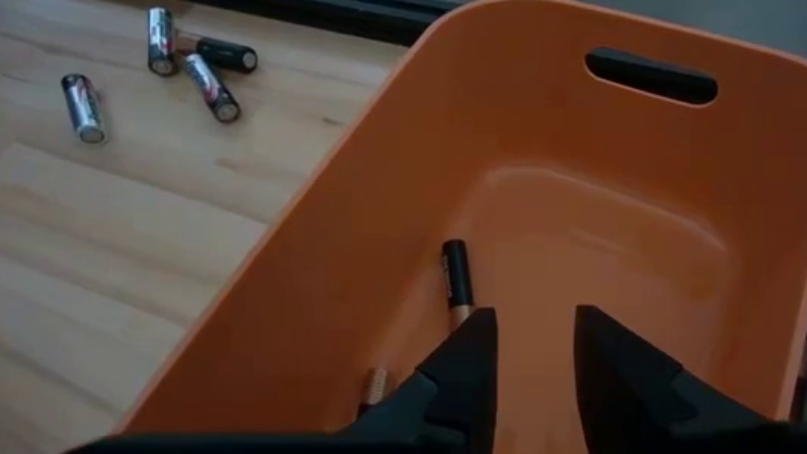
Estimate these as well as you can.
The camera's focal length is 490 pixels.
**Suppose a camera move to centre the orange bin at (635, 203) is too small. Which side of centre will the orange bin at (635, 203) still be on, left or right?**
right

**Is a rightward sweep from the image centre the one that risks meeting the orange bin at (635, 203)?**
yes

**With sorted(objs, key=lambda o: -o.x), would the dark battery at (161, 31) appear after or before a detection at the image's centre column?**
after

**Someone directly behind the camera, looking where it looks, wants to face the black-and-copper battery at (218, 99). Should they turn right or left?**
left

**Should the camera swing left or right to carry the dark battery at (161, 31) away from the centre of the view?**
right

